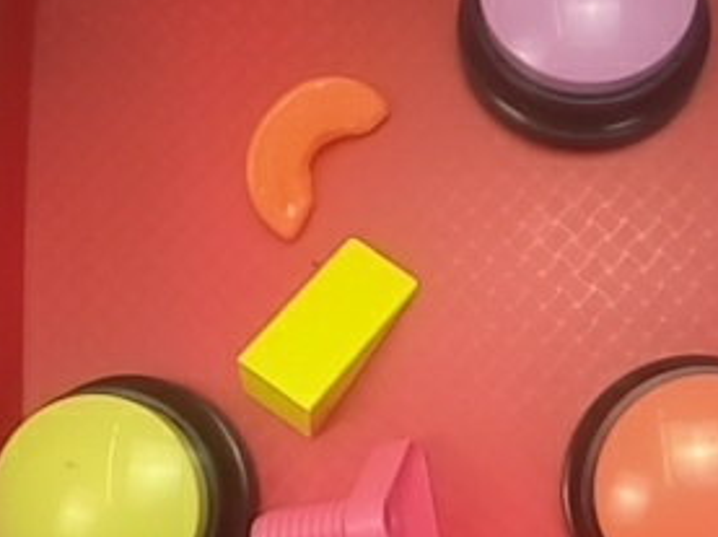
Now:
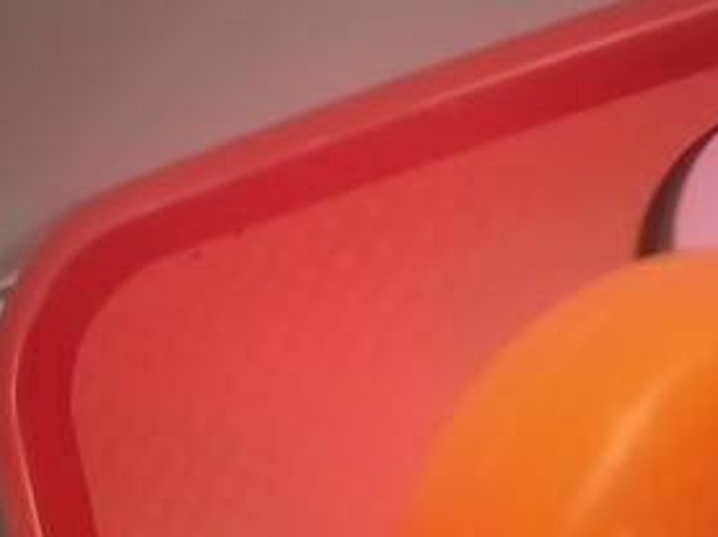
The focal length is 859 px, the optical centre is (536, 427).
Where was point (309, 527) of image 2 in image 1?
[186, 121]
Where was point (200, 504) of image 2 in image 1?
[111, 88]
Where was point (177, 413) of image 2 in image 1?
[113, 22]
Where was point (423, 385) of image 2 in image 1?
[295, 43]
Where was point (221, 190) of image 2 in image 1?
out of view
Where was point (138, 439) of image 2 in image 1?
[79, 34]
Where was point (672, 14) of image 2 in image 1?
out of view
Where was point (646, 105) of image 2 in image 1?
out of view
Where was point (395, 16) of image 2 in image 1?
out of view
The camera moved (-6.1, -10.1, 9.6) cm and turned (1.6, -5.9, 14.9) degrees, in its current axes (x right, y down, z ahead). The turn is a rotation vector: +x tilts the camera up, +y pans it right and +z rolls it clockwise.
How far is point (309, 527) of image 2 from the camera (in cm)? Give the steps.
In image 1: (186, 121)
Lens distortion: too large to triangulate
Depth ≈ 23.8 cm
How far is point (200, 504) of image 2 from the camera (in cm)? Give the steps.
In image 1: (111, 88)
Lens distortion: too large to triangulate
Depth ≈ 24.3 cm
